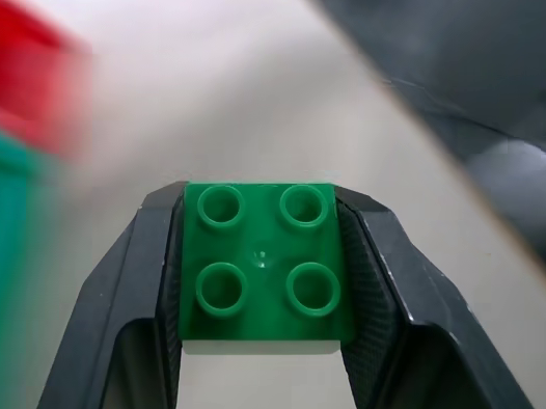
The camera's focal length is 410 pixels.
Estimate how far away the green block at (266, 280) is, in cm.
8.1
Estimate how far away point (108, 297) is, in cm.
6.0
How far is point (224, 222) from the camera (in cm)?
8.2
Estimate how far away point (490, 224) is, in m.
0.194
